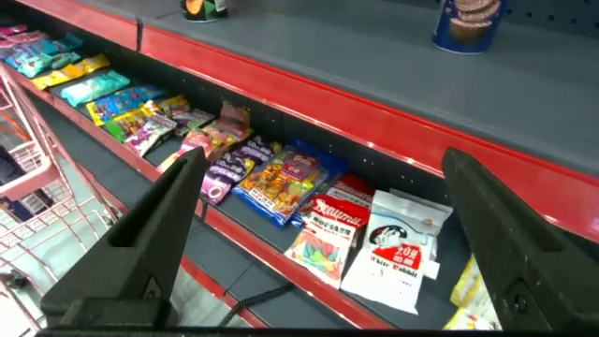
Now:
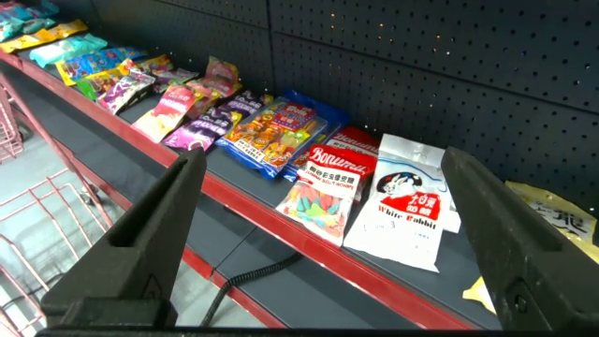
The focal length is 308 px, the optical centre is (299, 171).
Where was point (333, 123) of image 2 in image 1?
[334, 172]
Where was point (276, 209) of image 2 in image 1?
[285, 254]
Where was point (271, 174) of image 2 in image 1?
[281, 222]
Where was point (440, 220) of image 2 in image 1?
[420, 269]
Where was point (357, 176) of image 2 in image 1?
[353, 228]
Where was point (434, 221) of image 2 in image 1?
[416, 270]
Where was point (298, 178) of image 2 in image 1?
[303, 225]
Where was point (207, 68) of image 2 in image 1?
[221, 111]
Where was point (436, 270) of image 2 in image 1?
[416, 312]
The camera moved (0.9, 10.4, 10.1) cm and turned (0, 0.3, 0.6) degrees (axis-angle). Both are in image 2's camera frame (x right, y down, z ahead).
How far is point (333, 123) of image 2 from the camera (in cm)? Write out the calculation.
Same point in image 1: (334, 172)
Lens distortion: small
With the camera's turn undone = (334, 172) rotated by (0, -0.3, -0.6) degrees = (332, 172)
Shift in y = 172 − 123 = 49 px
Pixels from centre = 172 − 171 = 1 px
Depth = (focal length × move down − pixels from centre × move ahead) ÷ shift = (308 × 10.4 − 1 × 10.1) ÷ 49 = (3203.2 − 10.1) ÷ 49 = 3193.1 ÷ 49 = 65.2 cm
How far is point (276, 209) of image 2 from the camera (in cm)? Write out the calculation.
Same point in image 1: (285, 254)
Lens distortion: small
With the camera's turn undone = (285, 254) rotated by (0, -0.3, -0.6) degrees = (284, 254)
Shift in y = 254 − 209 = 45 px
Pixels from centre = 254 − 171 = 83 px
Depth = (focal length × move down − pixels from centre × move ahead) ÷ shift = (308 × 10.4 − 83 × 10.1) ÷ 45 = (3203.2 − 838.3) ÷ 45 = 2364.9 ÷ 45 = 52.6 cm
